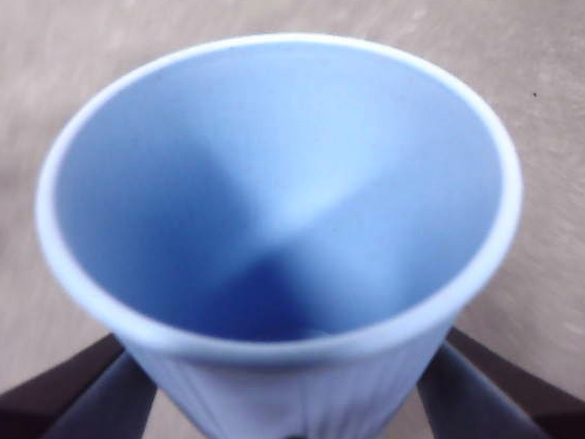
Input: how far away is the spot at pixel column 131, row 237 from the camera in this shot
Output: 3.9 in
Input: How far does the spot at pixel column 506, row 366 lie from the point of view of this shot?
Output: 3.8 in
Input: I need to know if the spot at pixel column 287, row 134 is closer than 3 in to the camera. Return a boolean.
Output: false
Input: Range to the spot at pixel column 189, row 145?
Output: 4.3 in
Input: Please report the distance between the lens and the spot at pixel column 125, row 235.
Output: 3.8 in
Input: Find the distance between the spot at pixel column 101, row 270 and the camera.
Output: 3.2 in
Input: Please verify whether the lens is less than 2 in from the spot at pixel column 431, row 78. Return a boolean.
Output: false
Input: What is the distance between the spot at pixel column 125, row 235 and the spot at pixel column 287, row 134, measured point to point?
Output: 1.8 in
